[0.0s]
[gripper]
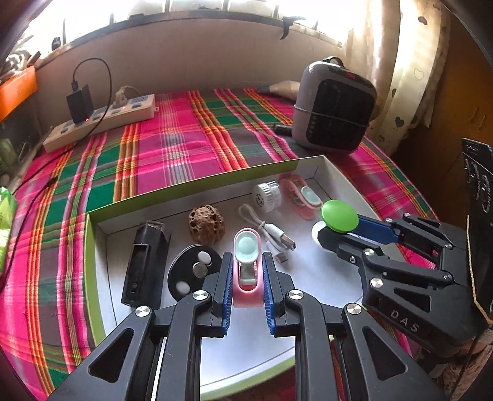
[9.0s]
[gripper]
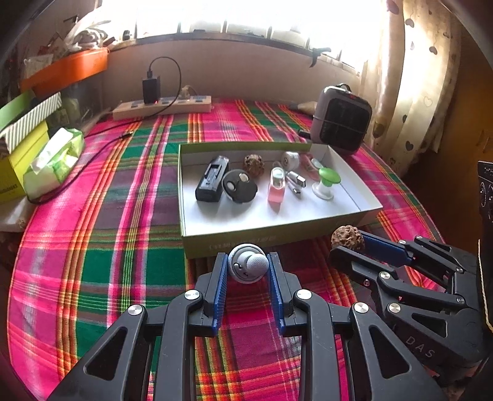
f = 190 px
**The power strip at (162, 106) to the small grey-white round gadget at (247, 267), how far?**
427 millimeters

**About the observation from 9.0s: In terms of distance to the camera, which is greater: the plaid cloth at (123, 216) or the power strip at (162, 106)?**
the power strip

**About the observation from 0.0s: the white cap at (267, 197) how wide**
25 millimeters

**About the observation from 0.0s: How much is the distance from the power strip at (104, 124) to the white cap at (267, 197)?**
313 millimeters

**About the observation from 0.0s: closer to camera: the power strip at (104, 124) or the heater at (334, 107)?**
the heater

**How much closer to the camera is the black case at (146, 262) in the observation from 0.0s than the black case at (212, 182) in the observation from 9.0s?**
91 millimeters

